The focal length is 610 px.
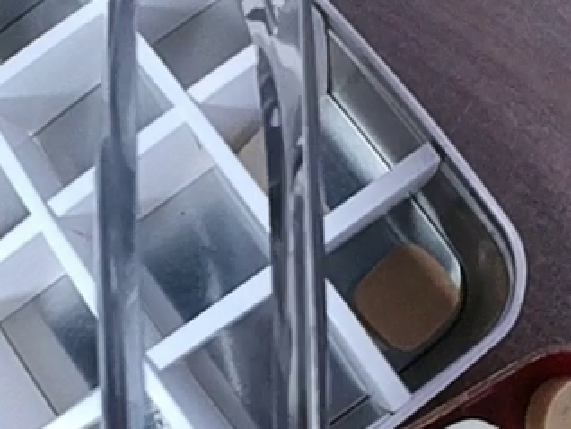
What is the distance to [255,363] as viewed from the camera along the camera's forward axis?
174mm

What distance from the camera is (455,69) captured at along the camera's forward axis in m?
0.207

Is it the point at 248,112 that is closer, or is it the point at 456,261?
the point at 248,112

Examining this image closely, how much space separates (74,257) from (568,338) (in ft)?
0.520

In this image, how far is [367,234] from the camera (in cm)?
19.5

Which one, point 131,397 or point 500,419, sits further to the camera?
point 500,419

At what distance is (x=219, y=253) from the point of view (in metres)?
0.190

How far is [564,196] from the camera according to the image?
19.9 cm

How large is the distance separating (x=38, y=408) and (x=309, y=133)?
13.8cm

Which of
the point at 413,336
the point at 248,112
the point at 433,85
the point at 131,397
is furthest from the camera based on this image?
the point at 433,85

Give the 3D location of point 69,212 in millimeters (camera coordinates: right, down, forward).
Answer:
(-54, -1, 147)

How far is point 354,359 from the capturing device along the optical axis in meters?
0.139

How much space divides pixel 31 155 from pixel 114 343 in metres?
0.119

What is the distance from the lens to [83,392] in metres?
0.181

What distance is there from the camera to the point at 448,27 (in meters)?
0.210

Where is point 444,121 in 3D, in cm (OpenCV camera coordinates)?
(5.5, -3.2, 20.3)

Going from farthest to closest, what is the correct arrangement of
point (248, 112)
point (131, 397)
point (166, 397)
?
point (248, 112) → point (166, 397) → point (131, 397)

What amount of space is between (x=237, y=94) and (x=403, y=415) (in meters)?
0.090

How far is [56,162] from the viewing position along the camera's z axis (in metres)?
0.197

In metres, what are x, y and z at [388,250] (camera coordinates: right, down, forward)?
(0.033, 0.011, 0.193)

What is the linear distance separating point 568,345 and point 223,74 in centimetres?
14.1

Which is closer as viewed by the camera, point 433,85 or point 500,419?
point 500,419

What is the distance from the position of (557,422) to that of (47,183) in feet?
0.542
